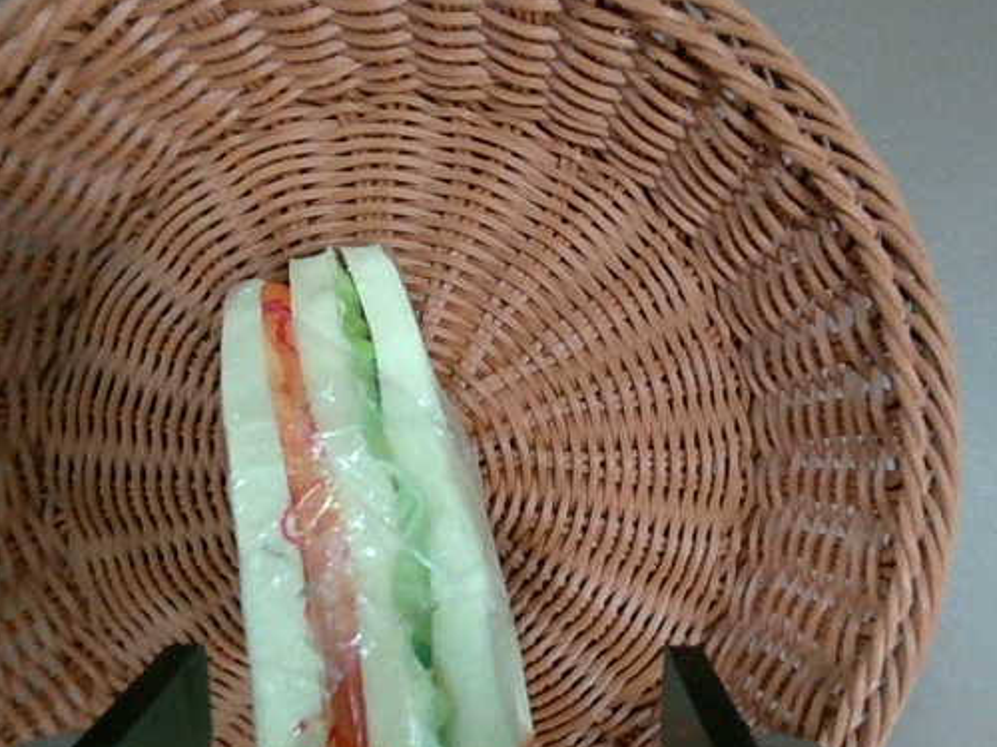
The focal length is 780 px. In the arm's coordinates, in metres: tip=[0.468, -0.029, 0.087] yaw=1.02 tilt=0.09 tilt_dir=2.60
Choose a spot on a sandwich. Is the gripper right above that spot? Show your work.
Sandwich: at (371, 588)
Spot straight below the gripper: (442, 664)
Offset right in the picture ≈ -0.013 m
Offset up in the picture ≈ 0.020 m
Picture right, in the arm's axes = (cos(yaw), sin(yaw)) = (cos(1.02), sin(1.02)) = (0.523, 0.852)
Picture up, in the arm's axes = (-sin(yaw), cos(yaw)) = (-0.852, 0.523)
Move = offset right * picture right + offset up * picture up = -0.013 * (0.523, 0.852) + 0.020 * (-0.852, 0.523) = (-0.024, -0.001) m
New position = tip + move = (0.468, -0.029) + (-0.024, -0.001) = (0.444, -0.030) m
Distance to move = sqrt((-0.024)^2 + (-0.001)^2) = 0.024 m
Lined up (within 0.02 m)? 0.024 >= 0.02, so no
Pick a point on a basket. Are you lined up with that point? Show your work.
Basket: at (734, 267)
Spot straight below the gripper: (442, 664)
Offset right in the picture ≈ 0.082 m
Offset up in the picture ≈ 0.089 m
Picture right, in the arm's axes = (cos(yaw), sin(yaw)) = (cos(1.02), sin(1.02)) = (0.523, 0.852)
Picture up, in the arm's axes = (-sin(yaw), cos(yaw)) = (-0.852, 0.523)
Move = offset right * picture right + offset up * picture up = 0.082 * (0.523, 0.852) + 0.089 * (-0.852, 0.523) = (-0.033, 0.116) m
New position = tip + move = (0.468, -0.029) + (-0.033, 0.116) = (0.435, 0.087) m
Distance to move = sqrt((-0.033)^2 + 0.116^2) = 0.121 m
Lined up (within 0.02 m)? 0.121 >= 0.02, so no
